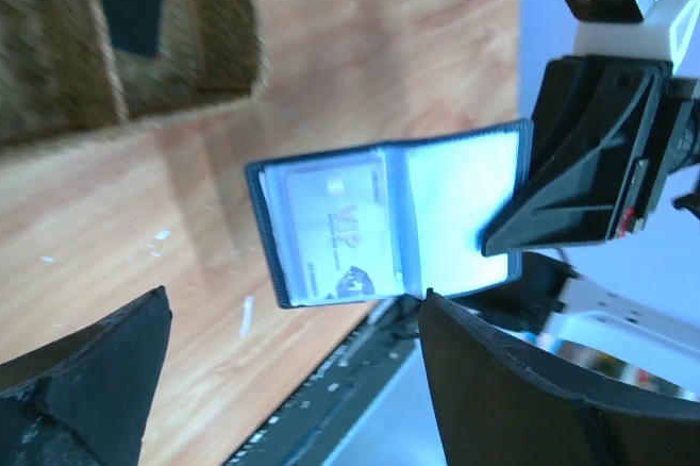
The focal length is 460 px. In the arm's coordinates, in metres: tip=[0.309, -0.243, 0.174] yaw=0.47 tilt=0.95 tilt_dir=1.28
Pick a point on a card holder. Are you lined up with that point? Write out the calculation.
Card holder: pixel (398, 199)
Spot straight below the gripper: (94, 219)
Gap right in the image ≈ 0.115 m
Gap up in the image ≈ 0.015 m
Image right, in the arm's axes = (cos(yaw), sin(yaw)) = (cos(0.47), sin(0.47)) = (0.892, 0.453)
Image up, in the arm's axes = (-sin(yaw), cos(yaw)) = (-0.453, 0.892)
Move = gap right × image right + gap up × image up = 0.115 × (0.892, 0.453) + 0.015 × (-0.453, 0.892) = (0.096, 0.065) m
New position = tip + move = (0.309, -0.243) + (0.096, 0.065) = (0.405, -0.178) m
Distance to move = √(0.096² + 0.065²) = 0.116 m
Lined up (within 0.02 m)? 0.116 ≥ 0.02, so no
